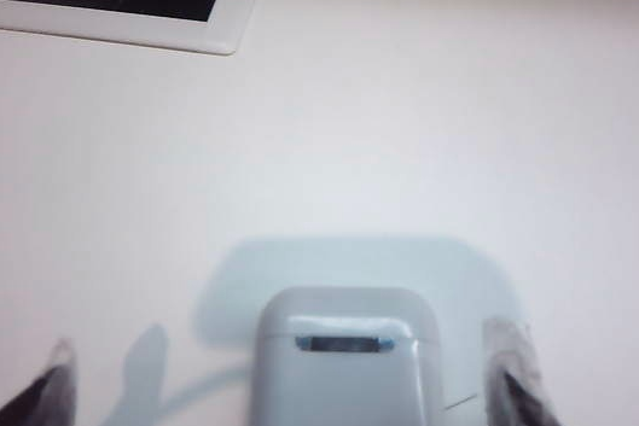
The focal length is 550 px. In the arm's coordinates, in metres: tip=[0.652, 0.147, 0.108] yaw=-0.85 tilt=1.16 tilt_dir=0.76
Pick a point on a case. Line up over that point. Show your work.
Case: pixel (346, 375)
Spot straight below the gripper: (297, 407)
Offset right in the image ≈ 0.011 m
Offset up in the image ≈ 0.006 m
Image right, in the arm's axes = (cos(yaw), sin(yaw)) = (cos(-0.85), sin(-0.85)) = (0.660, -0.751)
Image up, in the arm's axes = (-sin(yaw), cos(yaw)) = (0.751, 0.660)
Move = offset right × image right + offset up × image up = 0.011 × (0.660, -0.751) + 0.006 × (0.751, 0.660) = (0.012, -0.004) m
New position = tip + move = (0.652, 0.147) + (0.012, -0.004) = (0.664, 0.143) m
Length of the move = √(0.012² + (-0.004)²) = 0.013 m
Lined up before the move (within 0.02 m)? 0.013 < 0.02, so yes
